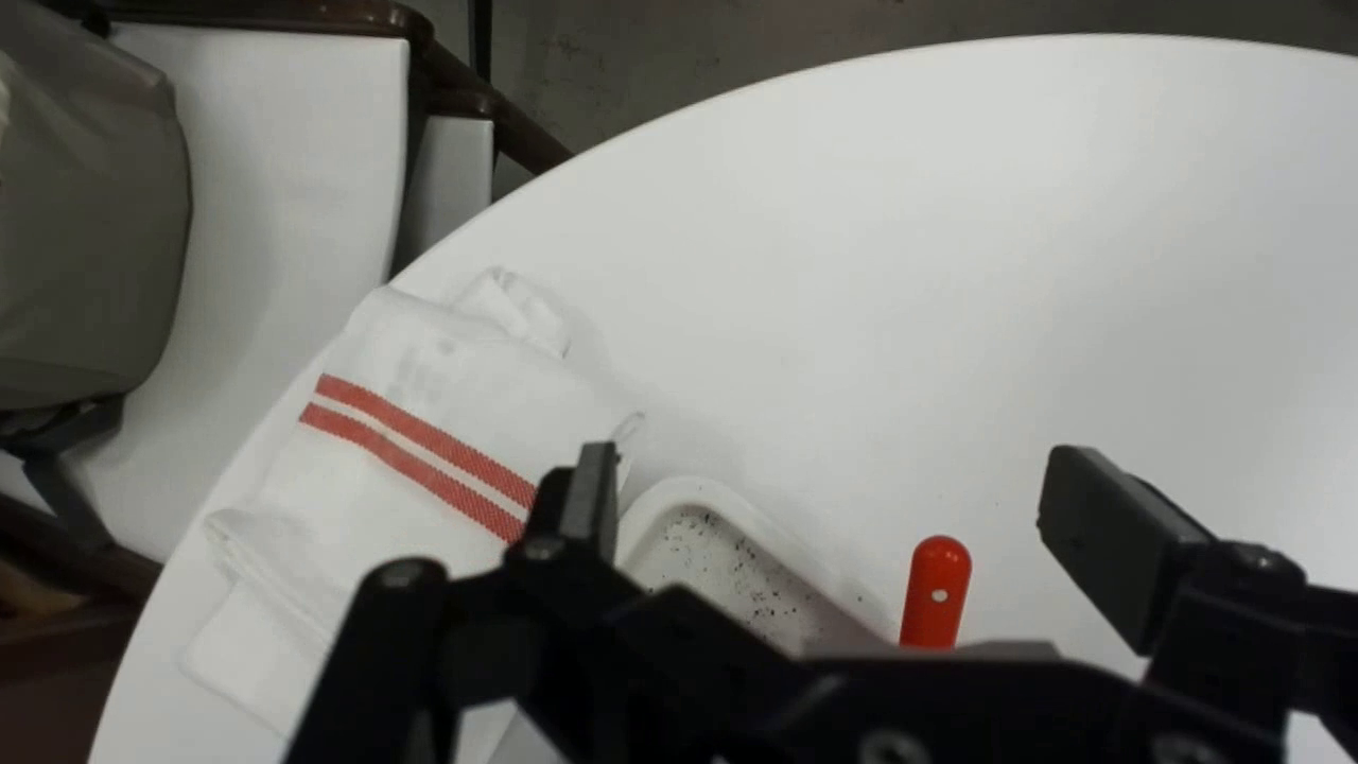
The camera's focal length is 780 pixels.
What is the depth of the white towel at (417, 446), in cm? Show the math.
Physical size: about 17.2 cm
Edges: (236, 584), (568, 333)
Apparent size = sqrt((568 - 236)^2 + (584 - 333)^2) = 416 px
Distance from the camera = focal length * physical size / apparent size = 780 * 17.2 / 416 = 32.2 cm
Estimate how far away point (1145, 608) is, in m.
0.129
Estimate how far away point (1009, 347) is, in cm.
33.1
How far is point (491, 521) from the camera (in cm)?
30.6
